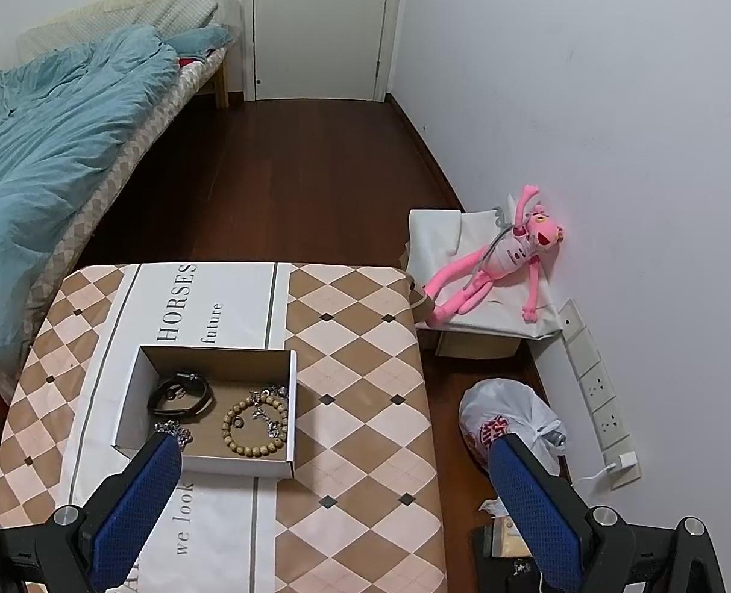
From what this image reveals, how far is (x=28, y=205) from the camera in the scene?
1.396ft

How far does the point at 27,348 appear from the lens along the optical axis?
0.417 meters

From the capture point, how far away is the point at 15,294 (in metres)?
0.381

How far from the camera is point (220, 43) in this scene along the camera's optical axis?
59.01 inches

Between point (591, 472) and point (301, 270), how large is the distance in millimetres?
747

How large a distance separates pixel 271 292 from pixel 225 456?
0.774ft

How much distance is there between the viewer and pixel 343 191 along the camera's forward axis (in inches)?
58.63

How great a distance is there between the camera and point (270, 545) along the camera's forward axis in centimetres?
29.5

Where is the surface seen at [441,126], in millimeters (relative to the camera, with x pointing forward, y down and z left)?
(1493, -748, -342)

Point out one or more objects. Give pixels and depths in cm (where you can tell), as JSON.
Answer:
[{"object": "black band", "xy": [181, 394]}, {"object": "open white cardboard box", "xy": [129, 396], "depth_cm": 31.0}, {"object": "plastic bag", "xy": [508, 426]}, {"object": "patterned table", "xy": [366, 462], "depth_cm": 36.9}, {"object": "silver chain", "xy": [175, 431]}, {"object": "pink plush toy", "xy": [500, 262], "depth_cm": 89.0}]

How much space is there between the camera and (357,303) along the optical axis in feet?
1.683

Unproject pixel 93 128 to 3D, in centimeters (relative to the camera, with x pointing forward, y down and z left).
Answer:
(62.6, -41.2, 61.3)

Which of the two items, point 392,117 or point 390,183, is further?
point 392,117

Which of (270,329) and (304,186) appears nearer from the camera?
(270,329)

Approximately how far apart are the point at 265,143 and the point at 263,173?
0.303 meters

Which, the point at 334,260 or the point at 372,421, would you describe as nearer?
the point at 372,421

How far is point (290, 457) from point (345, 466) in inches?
3.52

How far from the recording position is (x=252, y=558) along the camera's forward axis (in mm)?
283
